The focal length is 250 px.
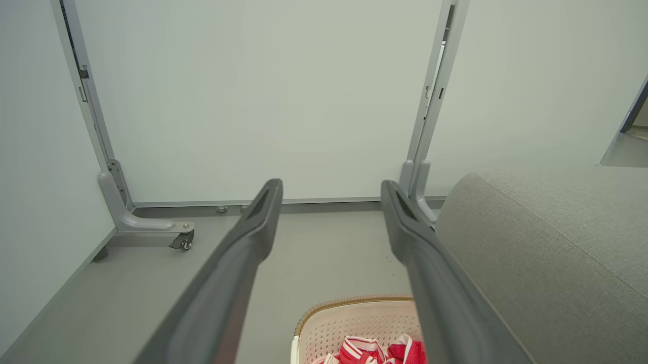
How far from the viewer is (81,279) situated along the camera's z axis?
0.63 metres

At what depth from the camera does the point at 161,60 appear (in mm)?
639

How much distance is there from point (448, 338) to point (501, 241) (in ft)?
1.90

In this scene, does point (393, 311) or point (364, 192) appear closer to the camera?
point (393, 311)

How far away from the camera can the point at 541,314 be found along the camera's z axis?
0.41 m

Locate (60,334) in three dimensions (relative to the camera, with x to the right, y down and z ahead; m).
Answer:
(-0.587, 0.358, 0.502)

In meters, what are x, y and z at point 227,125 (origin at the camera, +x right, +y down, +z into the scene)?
(-0.293, -0.148, 0.747)

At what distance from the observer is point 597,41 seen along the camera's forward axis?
32.48 inches

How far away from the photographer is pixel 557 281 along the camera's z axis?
0.40m

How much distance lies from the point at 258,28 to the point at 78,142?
518 millimetres

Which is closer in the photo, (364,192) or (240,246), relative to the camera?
(240,246)

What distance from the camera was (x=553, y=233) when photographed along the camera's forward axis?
1.427ft

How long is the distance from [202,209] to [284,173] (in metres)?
0.34

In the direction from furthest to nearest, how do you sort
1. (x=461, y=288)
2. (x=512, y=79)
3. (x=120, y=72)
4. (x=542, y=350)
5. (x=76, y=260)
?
1. (x=512, y=79)
2. (x=120, y=72)
3. (x=76, y=260)
4. (x=542, y=350)
5. (x=461, y=288)

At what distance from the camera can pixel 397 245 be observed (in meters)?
0.09

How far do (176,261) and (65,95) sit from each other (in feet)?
1.61

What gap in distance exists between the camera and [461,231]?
2.036 ft

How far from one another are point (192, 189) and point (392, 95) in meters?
0.73

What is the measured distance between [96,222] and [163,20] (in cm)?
54.2

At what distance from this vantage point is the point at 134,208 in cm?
81.3

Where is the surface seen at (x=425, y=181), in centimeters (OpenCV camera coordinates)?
(38.7, 3.0, 95.1)

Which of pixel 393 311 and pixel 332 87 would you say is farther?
pixel 332 87

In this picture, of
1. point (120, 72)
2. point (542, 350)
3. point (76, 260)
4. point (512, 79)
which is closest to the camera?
point (542, 350)
